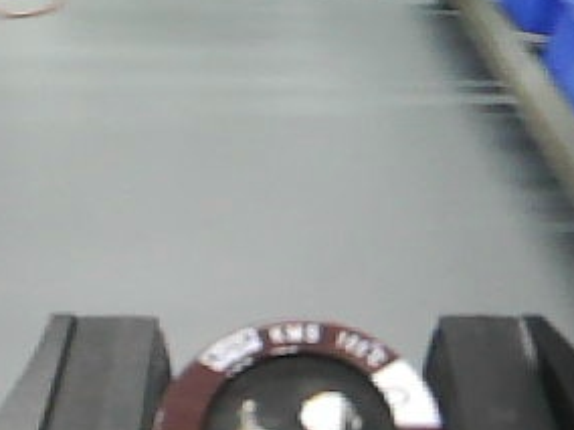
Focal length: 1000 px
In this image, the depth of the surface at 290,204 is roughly 2.03 meters.
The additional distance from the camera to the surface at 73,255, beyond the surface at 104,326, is 1.75 meters.
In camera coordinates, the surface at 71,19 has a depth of 2.77 meters.
